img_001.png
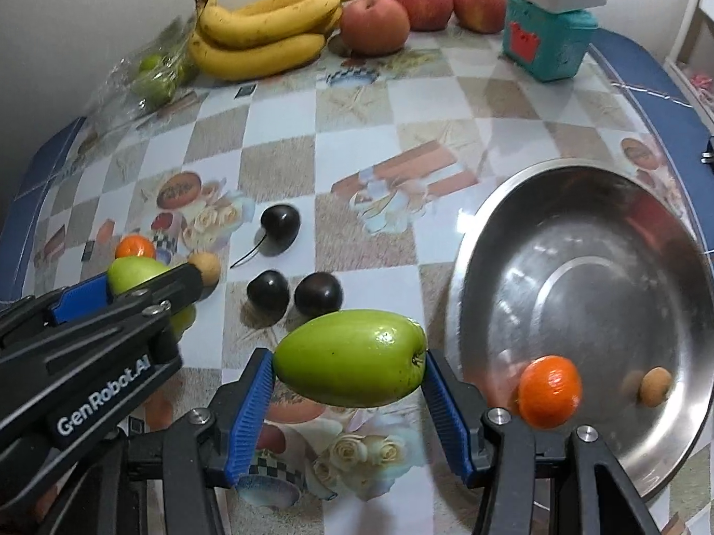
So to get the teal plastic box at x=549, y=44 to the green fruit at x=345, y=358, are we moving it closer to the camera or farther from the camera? closer
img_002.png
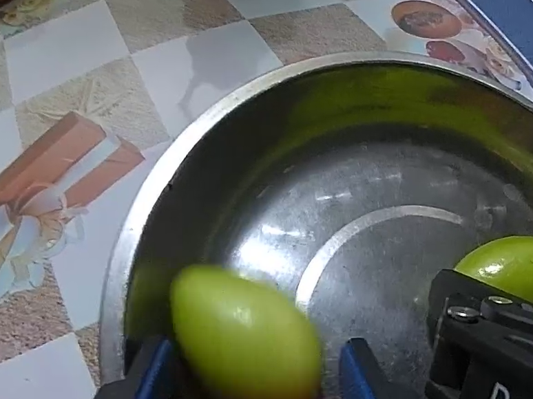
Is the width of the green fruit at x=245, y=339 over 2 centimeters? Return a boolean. true
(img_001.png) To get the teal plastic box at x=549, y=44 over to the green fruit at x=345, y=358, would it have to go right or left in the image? left
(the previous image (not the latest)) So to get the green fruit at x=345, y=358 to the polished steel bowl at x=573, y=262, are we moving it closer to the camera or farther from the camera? farther
